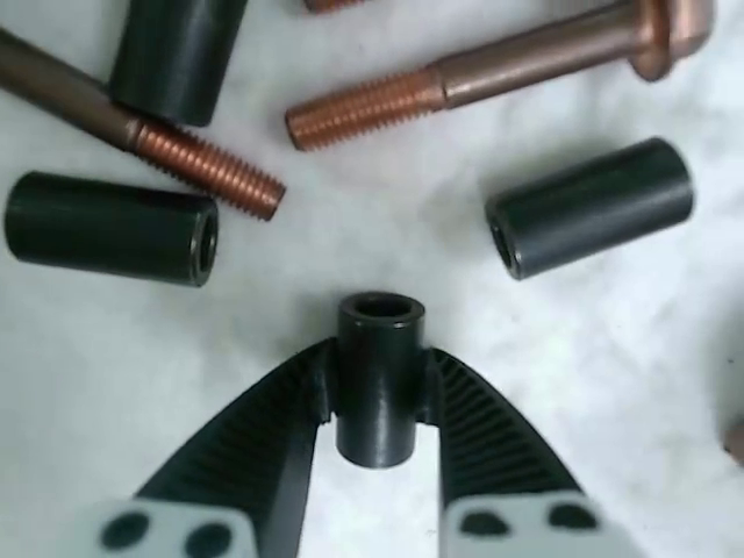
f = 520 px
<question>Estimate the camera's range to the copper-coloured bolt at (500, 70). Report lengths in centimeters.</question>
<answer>11.1 centimeters</answer>
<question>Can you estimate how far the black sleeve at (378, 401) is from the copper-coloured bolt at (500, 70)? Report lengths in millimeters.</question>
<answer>78 millimeters</answer>
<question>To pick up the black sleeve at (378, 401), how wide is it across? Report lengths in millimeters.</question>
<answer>21 millimeters</answer>
